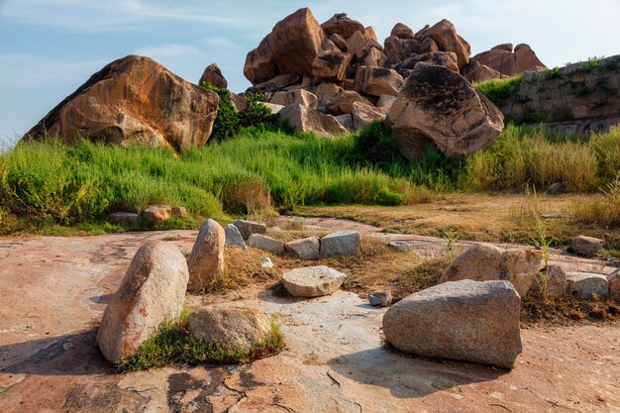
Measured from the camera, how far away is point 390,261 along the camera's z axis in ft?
16.9

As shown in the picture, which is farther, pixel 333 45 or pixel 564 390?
pixel 333 45

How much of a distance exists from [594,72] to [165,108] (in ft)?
38.6

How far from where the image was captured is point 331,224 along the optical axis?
7801mm

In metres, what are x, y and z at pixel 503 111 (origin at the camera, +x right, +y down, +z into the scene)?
(5.69, -2.79, 17.03)

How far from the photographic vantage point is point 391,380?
295cm

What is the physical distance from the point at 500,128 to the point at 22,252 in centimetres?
927

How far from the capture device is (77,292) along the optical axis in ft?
13.5

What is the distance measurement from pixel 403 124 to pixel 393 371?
31.1ft

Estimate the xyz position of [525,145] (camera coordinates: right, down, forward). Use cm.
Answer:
(442, -126, 1189)

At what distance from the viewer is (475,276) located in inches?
165

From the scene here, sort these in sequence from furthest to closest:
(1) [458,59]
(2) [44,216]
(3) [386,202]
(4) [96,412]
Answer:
(1) [458,59] → (3) [386,202] → (2) [44,216] → (4) [96,412]

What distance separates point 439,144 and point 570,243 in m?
5.62

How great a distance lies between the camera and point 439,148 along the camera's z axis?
11.6 meters

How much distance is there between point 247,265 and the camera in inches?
191

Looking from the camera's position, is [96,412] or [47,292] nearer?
[96,412]

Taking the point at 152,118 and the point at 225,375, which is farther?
the point at 152,118

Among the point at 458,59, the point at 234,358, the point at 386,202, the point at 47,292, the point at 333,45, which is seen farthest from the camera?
the point at 458,59

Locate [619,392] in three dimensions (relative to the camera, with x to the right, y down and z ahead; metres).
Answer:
(1.56, 0.94, 2.93)

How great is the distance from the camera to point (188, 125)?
11336mm

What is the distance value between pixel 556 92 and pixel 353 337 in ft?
49.1

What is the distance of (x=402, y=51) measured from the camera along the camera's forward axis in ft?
90.9

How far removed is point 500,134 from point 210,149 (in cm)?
596
